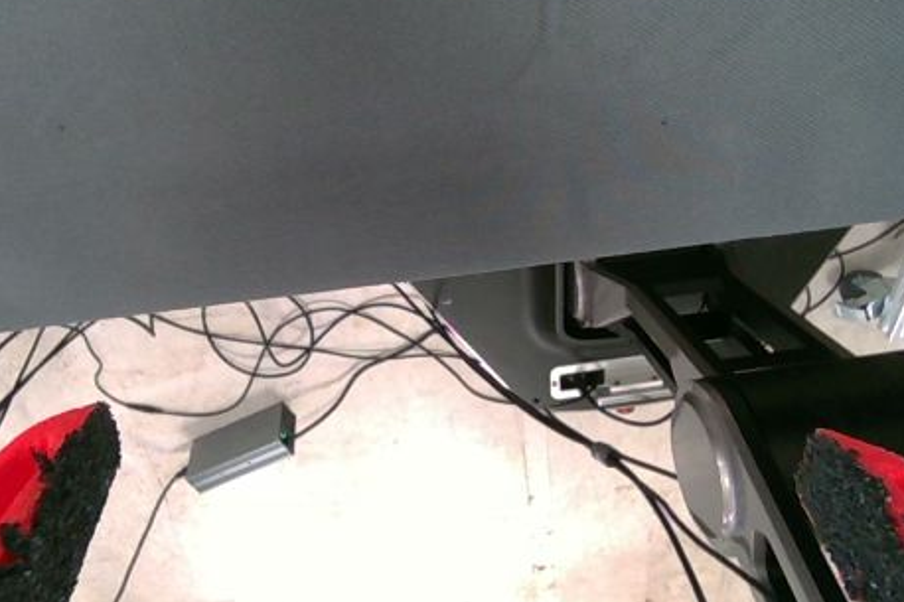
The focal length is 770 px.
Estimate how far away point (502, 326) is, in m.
0.95
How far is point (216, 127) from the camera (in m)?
0.20
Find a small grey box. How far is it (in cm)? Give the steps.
Pixel: (255, 441)
Edge pixels: (188, 468), (294, 425)
Size in the image = sqrt((294 - 188)^2 + (468 - 425)^2) = 114 px
Physical size ≈ 21.7 cm
Depth = focal length * physical size / size in the image = 770 * 21.7 / 114 = 146.6 cm
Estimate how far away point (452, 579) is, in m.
1.76
